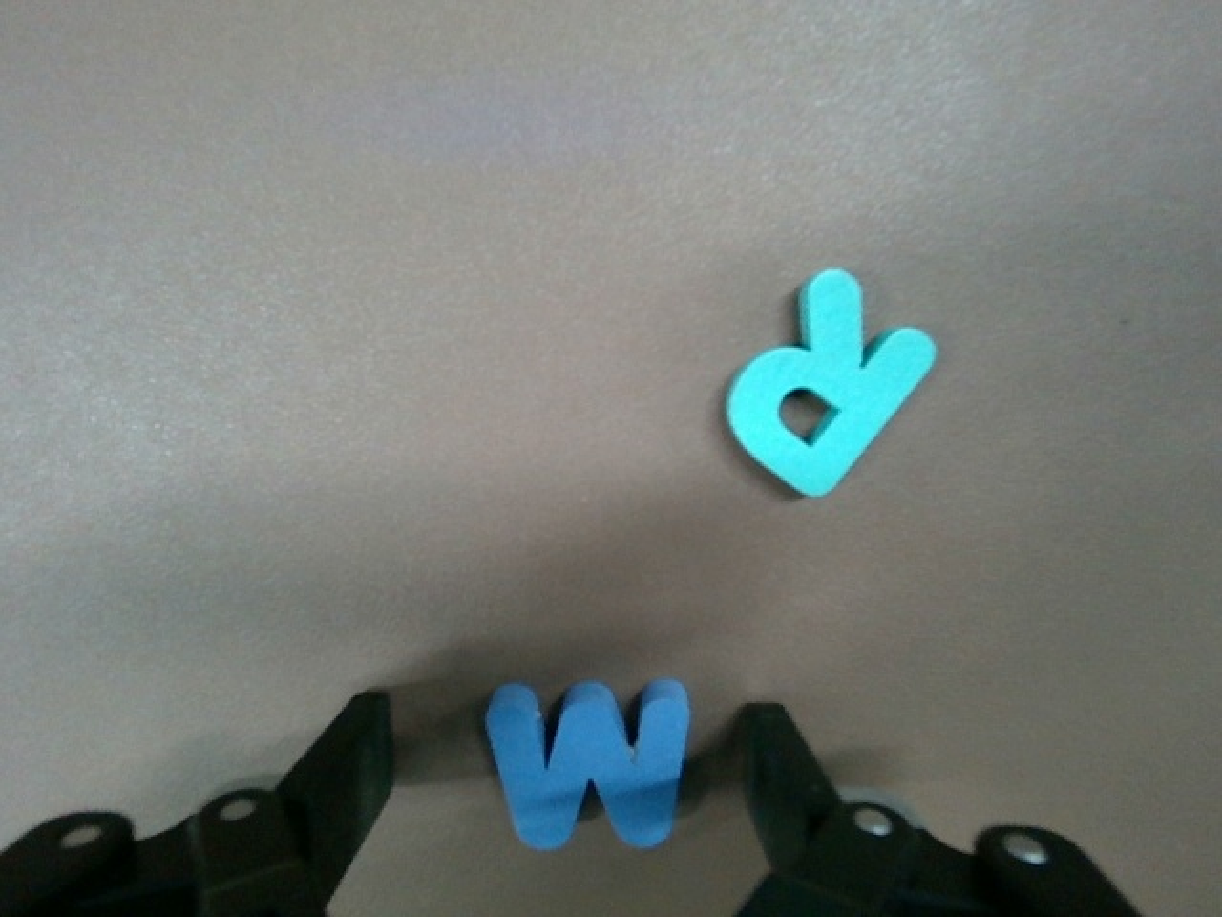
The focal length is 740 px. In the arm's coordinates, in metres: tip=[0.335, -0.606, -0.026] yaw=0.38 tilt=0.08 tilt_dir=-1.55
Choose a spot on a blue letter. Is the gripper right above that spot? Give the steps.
Blue letter: pixel (634, 778)
Where the gripper would land: (570, 746)
Offset right in the picture ≈ 0.014 m
Offset up in the picture ≈ 0.006 m, ignoring height (the point only appears below the landing spot because of the viewpoint)
Picture right, in the arm's axes = (cos(yaw), sin(yaw)) = (cos(0.38), sin(0.38)) = (0.929, 0.371)
Picture up, in the arm's axes = (-sin(yaw), cos(yaw)) = (-0.371, 0.929)
Move = offset right × picture right + offset up × picture up = 0.014 × (0.929, 0.371) + 0.006 × (-0.371, 0.929) = (0.011, 0.011) m
Goal = tip + move = (0.335, -0.606) + (0.011, 0.011) = (0.346, -0.595) m
Length of the move = √(0.011² + 0.011²) = 0.016 m
Lined up (within 0.02 m)? 0.016 < 0.02, so yes
